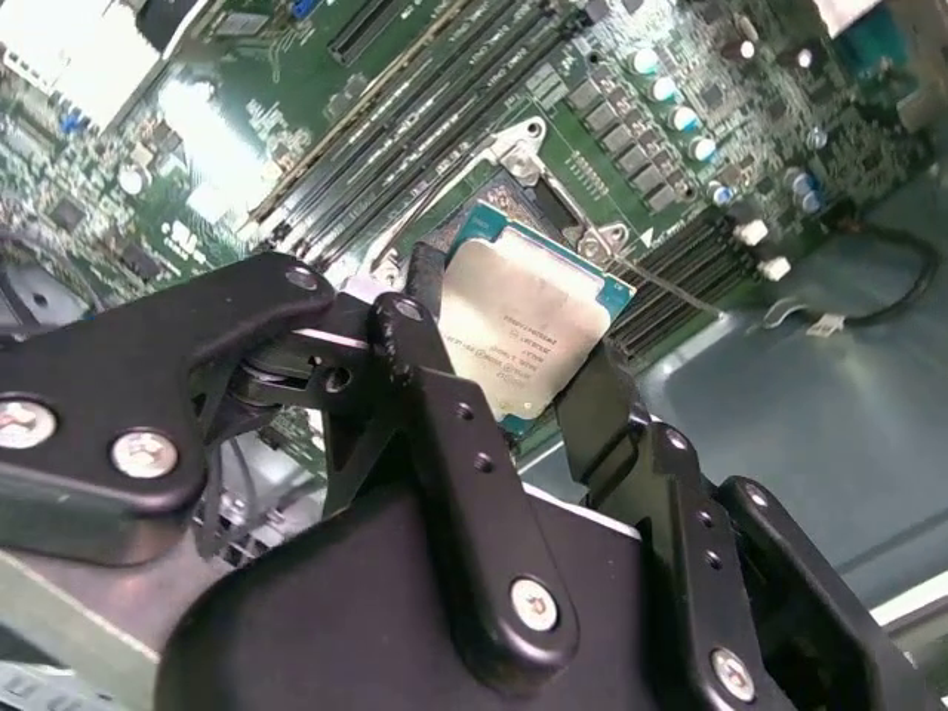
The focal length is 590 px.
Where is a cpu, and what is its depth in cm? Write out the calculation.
Position in the image: (526, 326)
Opposite edges: (444, 284), (581, 365)
Apparent span = √((581 − 444)² + (365 − 284)²) = 159 px
Real span ≈ 4.1 cm
Depth = focal length × real span ÷ apparent span = 590 × 4.1 ÷ 159 = 15.2 cm
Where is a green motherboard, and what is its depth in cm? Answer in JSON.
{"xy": [443, 89], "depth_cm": 21.9}
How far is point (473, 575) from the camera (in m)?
0.061
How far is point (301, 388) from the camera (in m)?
0.103
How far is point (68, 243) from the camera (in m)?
0.243
